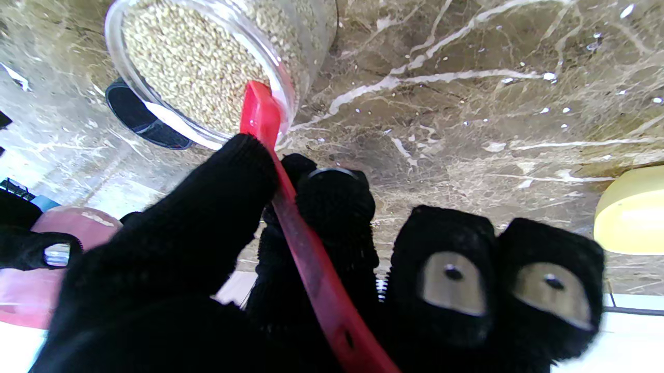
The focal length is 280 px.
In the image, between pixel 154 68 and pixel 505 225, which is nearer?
pixel 154 68

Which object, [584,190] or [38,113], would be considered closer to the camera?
[584,190]

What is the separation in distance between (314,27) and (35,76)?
1.122 ft

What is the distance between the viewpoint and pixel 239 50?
12.1 centimetres

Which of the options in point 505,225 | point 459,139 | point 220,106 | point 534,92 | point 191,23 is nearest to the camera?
point 191,23

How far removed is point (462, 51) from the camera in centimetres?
17.4

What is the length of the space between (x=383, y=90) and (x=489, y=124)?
8.4 centimetres

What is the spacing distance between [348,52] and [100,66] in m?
0.235

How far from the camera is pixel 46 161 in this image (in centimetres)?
45.8

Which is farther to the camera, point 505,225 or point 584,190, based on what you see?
point 505,225

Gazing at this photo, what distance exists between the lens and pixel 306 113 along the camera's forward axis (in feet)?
0.804

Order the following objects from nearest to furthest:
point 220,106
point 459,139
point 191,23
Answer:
point 191,23 < point 220,106 < point 459,139

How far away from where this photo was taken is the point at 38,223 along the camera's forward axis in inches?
8.40

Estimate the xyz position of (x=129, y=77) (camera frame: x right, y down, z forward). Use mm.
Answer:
(-105, -57, 142)

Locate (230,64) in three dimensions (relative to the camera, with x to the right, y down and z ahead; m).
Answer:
(-0.048, -0.058, 0.129)

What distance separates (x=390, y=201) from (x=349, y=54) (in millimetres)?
178

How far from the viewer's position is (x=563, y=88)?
0.178 meters

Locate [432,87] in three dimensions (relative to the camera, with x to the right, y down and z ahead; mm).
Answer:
(68, -73, 199)

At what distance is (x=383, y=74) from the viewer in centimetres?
19.9

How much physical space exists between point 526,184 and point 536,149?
1.76 inches

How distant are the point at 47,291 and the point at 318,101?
222mm

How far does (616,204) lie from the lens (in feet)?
0.649

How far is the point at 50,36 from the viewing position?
0.800ft
